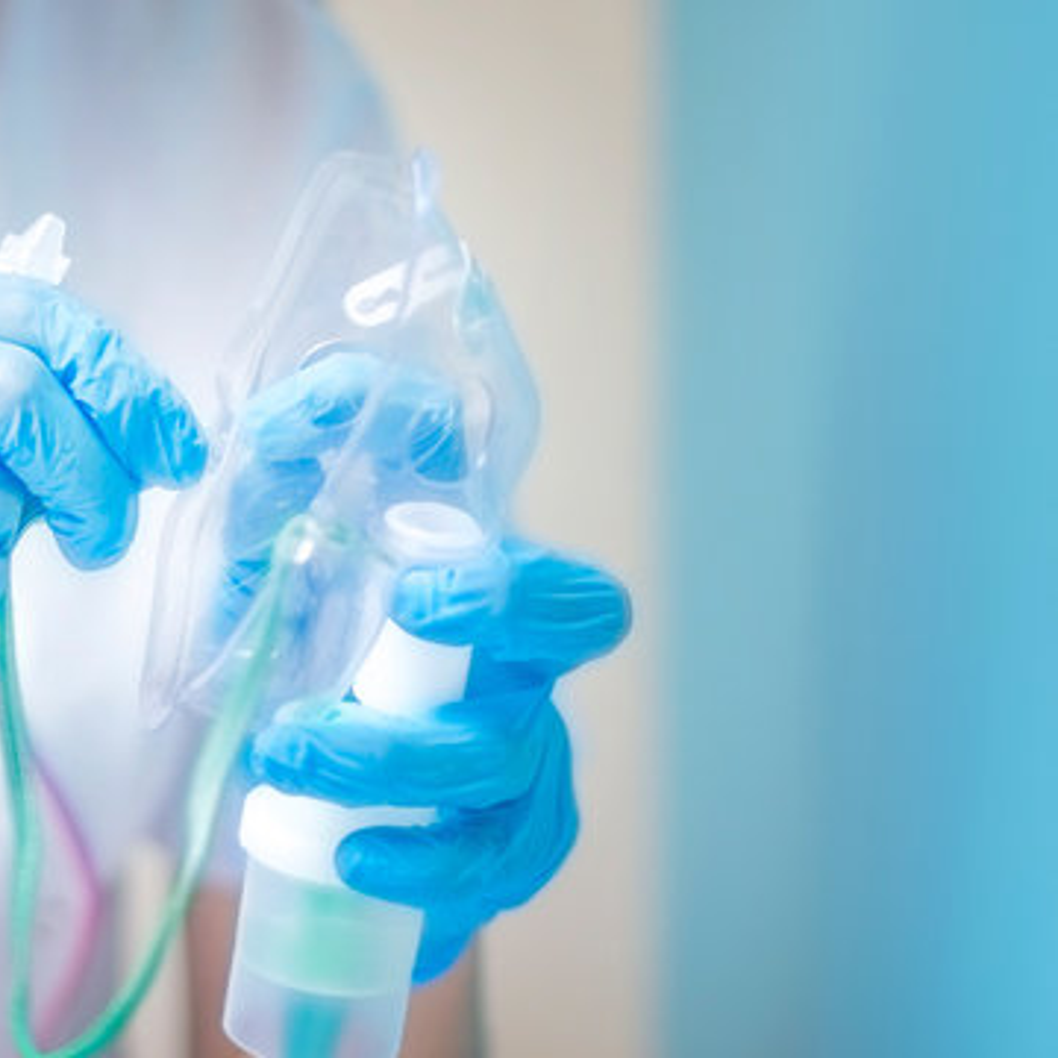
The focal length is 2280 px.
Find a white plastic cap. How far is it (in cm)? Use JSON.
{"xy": [380, 689], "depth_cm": 45.8}
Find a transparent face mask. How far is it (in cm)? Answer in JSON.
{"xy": [336, 445], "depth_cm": 48.0}
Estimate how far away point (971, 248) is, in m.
0.493
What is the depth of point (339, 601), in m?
0.468
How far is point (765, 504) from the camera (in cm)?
62.0
